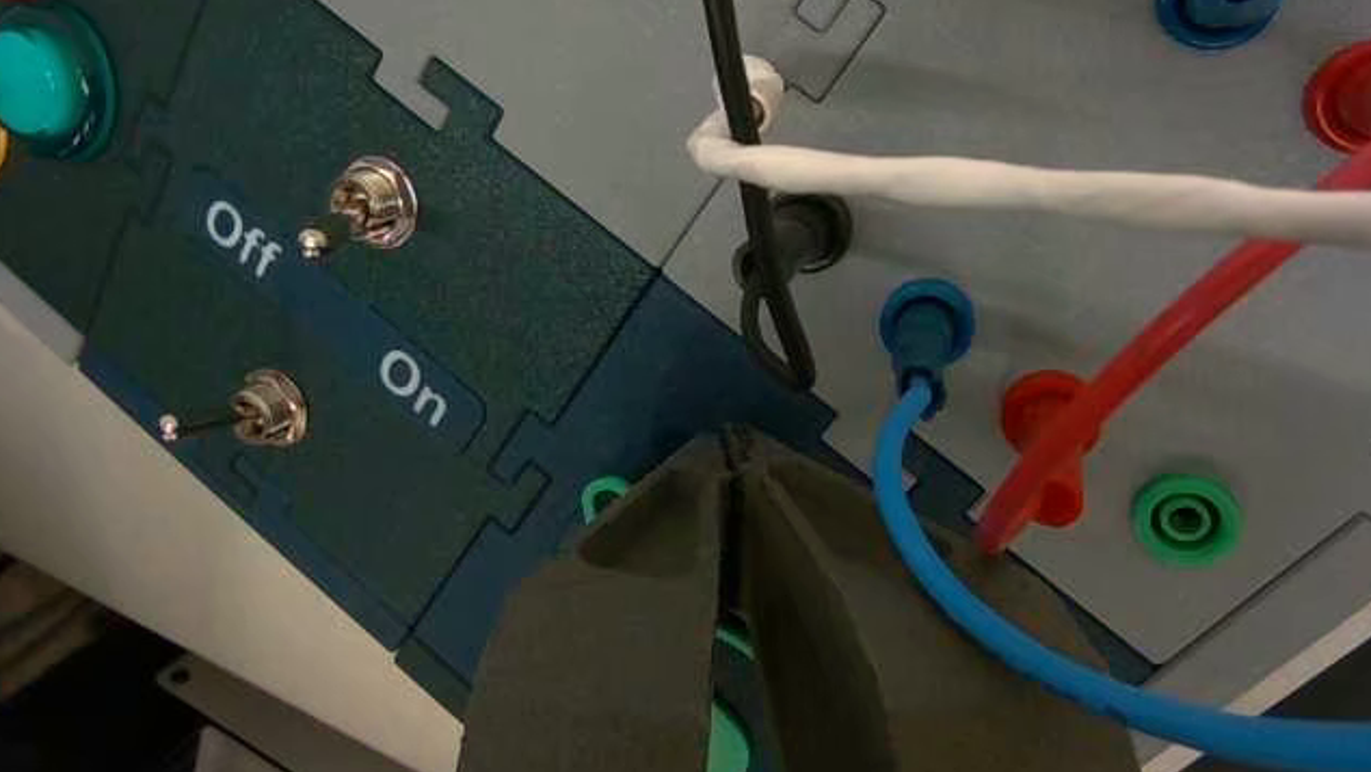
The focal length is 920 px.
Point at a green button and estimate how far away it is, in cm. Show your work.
Location: (31, 74)
Edges: (34, 27), (34, 141)
Apparent size = 141 - 27 = 114 px
Real size ~ 2.2 cm
Distance from the camera = focal length * real size / apparent size = 920 * 2.2 / 114 = 17.8 cm
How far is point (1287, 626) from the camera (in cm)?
13.2
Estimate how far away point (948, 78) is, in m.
0.13
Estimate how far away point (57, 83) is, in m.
0.18
